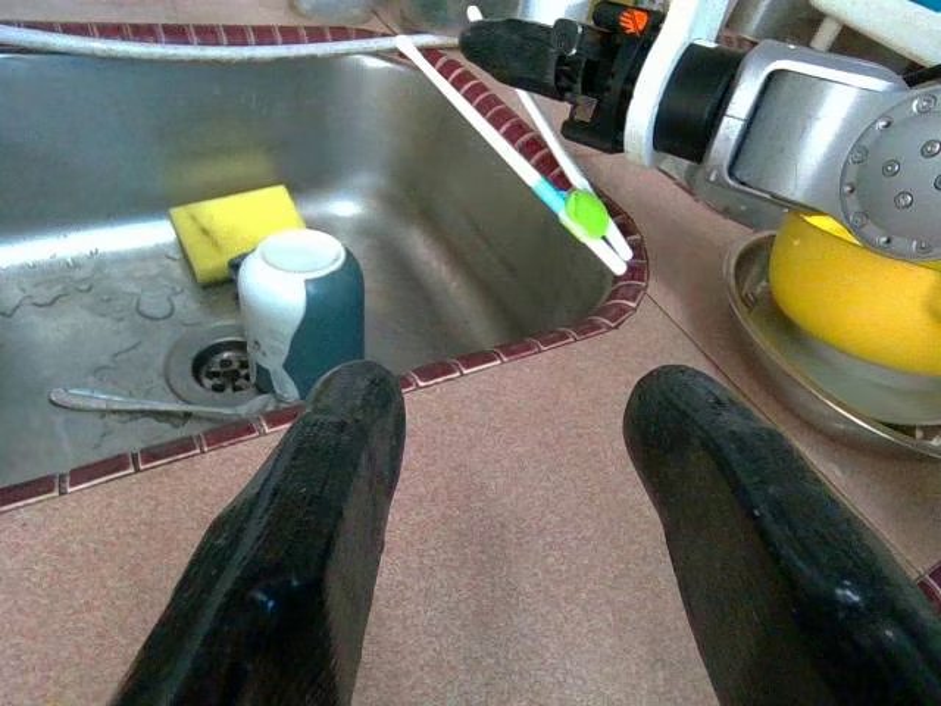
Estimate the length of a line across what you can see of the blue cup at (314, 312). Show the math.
Real span: about 7.7 cm
Endpoints: (242, 324), (364, 304)
Span in the image = sqrt((364 - 242)^2 + (324 - 304)^2) = 124 px
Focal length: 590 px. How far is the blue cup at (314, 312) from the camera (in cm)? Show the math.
Distance = focal length * real span / span in the image = 590 * 7.7 / 124 = 36.6 cm
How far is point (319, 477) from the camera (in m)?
0.068
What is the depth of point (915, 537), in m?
0.230
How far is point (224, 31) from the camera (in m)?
0.409
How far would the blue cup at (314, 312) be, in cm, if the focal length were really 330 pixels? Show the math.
Distance = focal length * real span / span in the image = 330 * 7.7 / 124 = 20.5 cm
